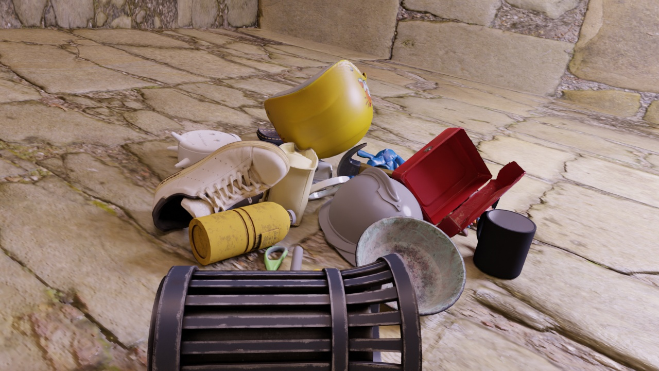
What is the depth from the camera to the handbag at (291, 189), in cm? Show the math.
Edges: (312, 149), (291, 223)
Physical span across the line of sight: about 13.7 cm
Span in the image = sqrt((312 - 291)^2 + (223 - 149)^2) = 77 px
Focal length: about 470 px
Depth = focal length * physical span / span in the image = 470 * 13.7 / 77 = 83.6 cm
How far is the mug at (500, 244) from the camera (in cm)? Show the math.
Edges: (513, 211), (490, 275)
Physical span across the line of sight: about 11.4 cm
Span in the image = sqrt((513 - 490)^2 + (275 - 211)^2) = 68 px
Depth = focal length * physical span / span in the image = 470 * 11.4 / 68 = 78.8 cm
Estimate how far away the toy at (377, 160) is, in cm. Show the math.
Edges: (361, 163), (404, 161)
Physical span across the line of sight: about 9.8 cm
Span in the image = sqrt((404 - 361)^2 + (163 - 161)^2) = 43 px
Depth = focal length * physical span / span in the image = 470 * 9.8 / 43 = 107.1 cm
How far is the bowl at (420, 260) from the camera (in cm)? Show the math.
Edges: (369, 225), (460, 295)
Physical span across the line of sight: about 16.3 cm
Span in the image = sqrt((460 - 369)^2 + (295 - 225)^2) = 115 px
Depth = focal length * physical span / span in the image = 470 * 16.3 / 115 = 66.6 cm
